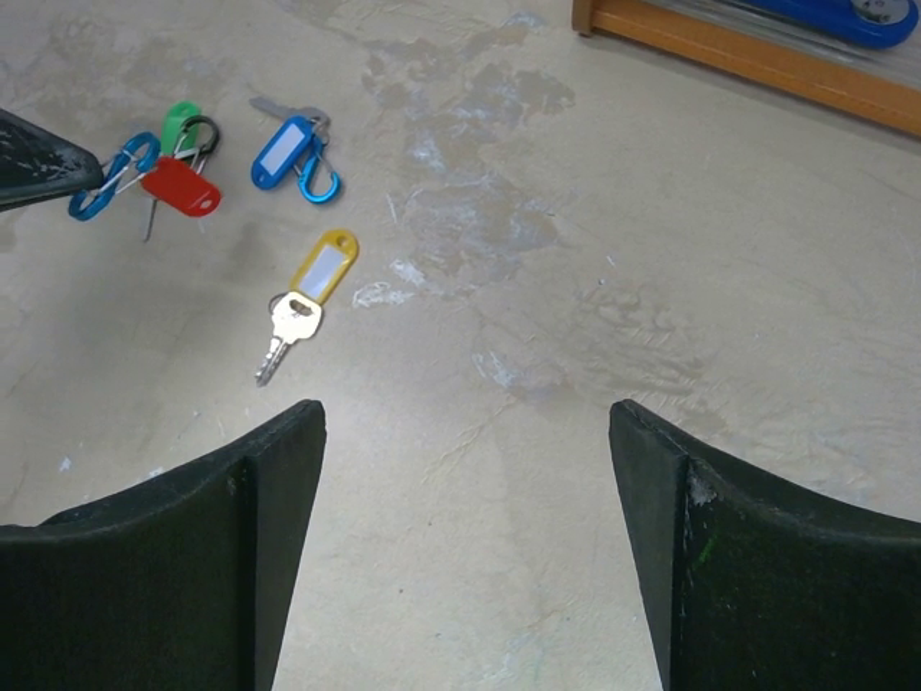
The red-tagged key @ [174, 183] should sit in the middle of the final image. Trimming is not allowed, only adding canvas: which side, right or left? -> Left
Say the red-tagged key @ [174, 183] is blown rightward. Does it drift toward the edge or the middle of the image? -> The middle
